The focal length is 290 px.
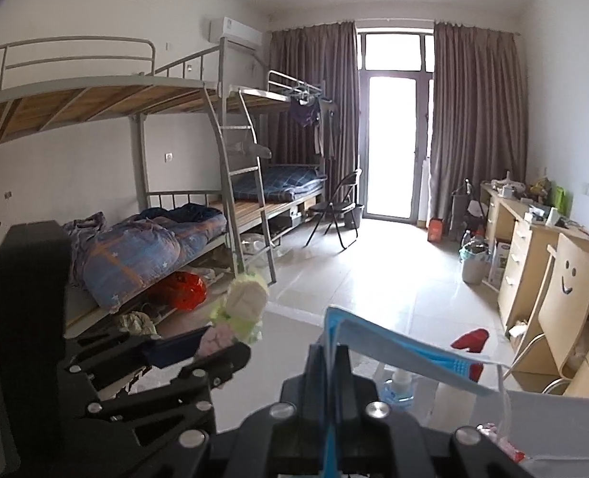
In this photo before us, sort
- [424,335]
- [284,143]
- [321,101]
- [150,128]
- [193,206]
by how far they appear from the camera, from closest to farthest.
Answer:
[424,335], [193,206], [150,128], [321,101], [284,143]

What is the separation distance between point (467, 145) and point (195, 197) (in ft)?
9.224

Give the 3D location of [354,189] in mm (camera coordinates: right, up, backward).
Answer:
(653, 560, -3166)

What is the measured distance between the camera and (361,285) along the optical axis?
2064 millimetres

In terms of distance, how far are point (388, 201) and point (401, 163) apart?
0.509 meters

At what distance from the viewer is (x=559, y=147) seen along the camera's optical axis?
1558 millimetres

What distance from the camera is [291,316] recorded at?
276mm

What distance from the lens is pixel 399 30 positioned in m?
2.696

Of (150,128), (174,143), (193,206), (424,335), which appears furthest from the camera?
(174,143)

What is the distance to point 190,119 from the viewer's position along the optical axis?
257.6 cm

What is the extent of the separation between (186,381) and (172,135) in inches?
107.54

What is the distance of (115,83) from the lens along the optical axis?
997mm

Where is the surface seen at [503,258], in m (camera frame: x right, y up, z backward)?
(1.591, -0.105, -1.833)

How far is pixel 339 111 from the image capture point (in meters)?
3.190

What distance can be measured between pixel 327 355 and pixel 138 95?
1796mm

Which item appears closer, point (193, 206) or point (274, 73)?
point (193, 206)

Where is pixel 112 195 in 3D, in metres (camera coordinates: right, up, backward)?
(-1.423, 0.378, -1.948)

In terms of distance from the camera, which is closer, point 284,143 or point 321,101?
point 321,101

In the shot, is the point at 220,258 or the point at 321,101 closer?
the point at 220,258

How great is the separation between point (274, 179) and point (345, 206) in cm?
84.8

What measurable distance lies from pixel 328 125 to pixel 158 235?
2521 mm

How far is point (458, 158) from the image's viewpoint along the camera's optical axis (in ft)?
9.123

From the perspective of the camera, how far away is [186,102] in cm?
193.8
